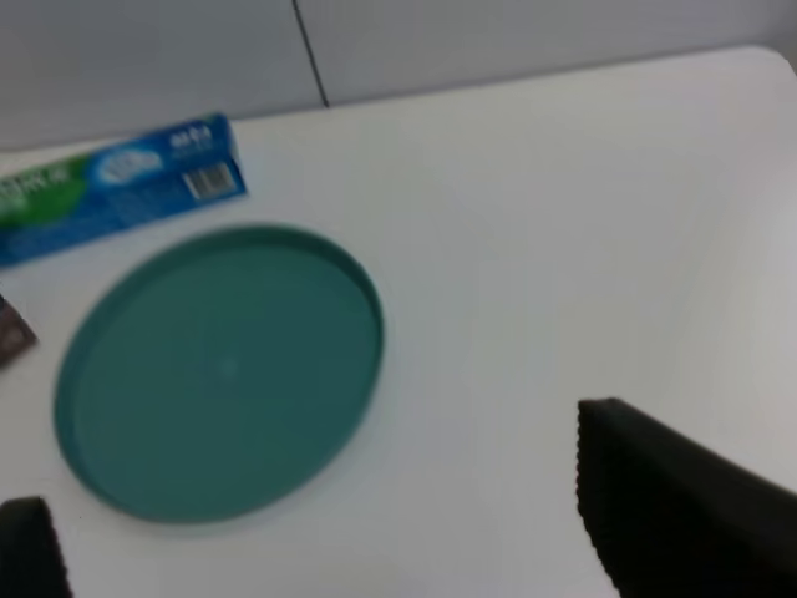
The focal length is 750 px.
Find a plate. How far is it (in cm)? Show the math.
Location: (218, 368)
Opposite edges: (69, 463), (373, 288)
Span in pixels = √((373 − 69)² + (463 − 288)²) = 351 px
Real span ≈ 20.3 cm
Distance = focal length × real span / span in pixels = 750 × 20.3 / 351 = 43.4 cm
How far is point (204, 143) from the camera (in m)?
0.57
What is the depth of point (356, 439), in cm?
41.6
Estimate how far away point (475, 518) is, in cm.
37.4
